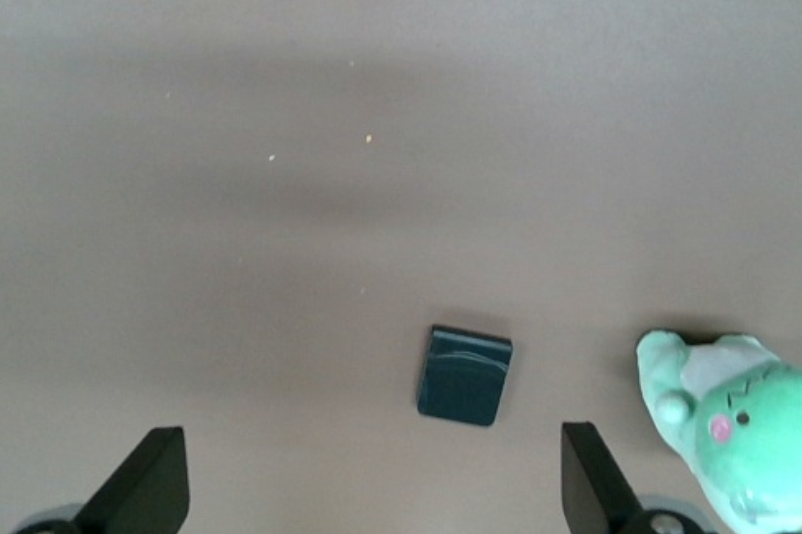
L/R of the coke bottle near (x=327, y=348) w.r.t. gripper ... Not visible.
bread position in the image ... No bread in this image.
